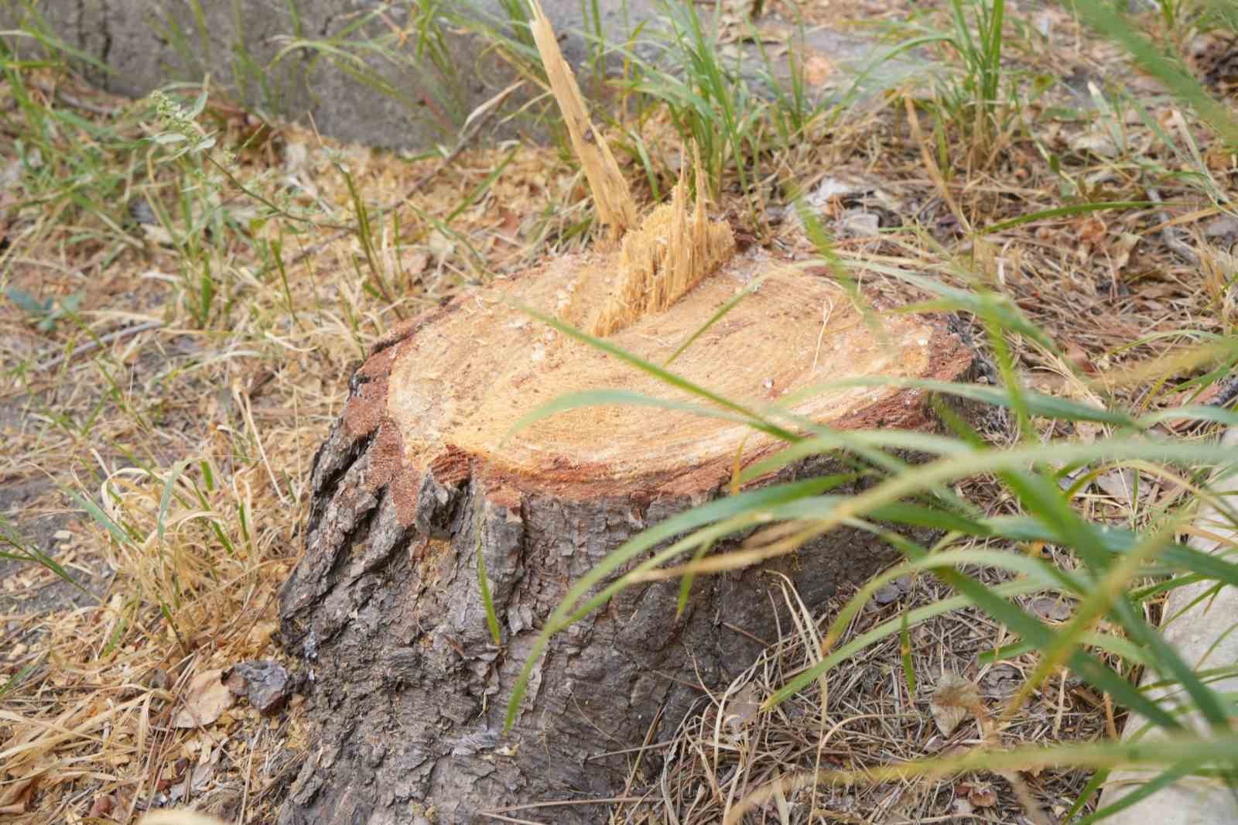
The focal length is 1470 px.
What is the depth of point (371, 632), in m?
0.67
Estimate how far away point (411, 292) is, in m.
0.93
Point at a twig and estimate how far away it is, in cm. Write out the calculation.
Pixel: (99, 344)
Edges: (36, 368), (161, 321)
Apparent size = sqrt((161 - 36)^2 + (368 - 321)^2) = 134 px
Actual size: about 8.9 cm
Distance = focal length * actual size / apparent size = 1470 * 8.9 / 134 = 97.6 cm
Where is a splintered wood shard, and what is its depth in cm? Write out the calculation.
Pixel: (666, 258)
Edges: (604, 334), (703, 179)
Apparent size = sqrt((703 - 604)^2 + (334 - 179)^2) = 184 px
Actual size: about 9.0 cm
Distance = focal length * actual size / apparent size = 1470 * 9.0 / 184 = 71.9 cm
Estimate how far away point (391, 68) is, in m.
1.07
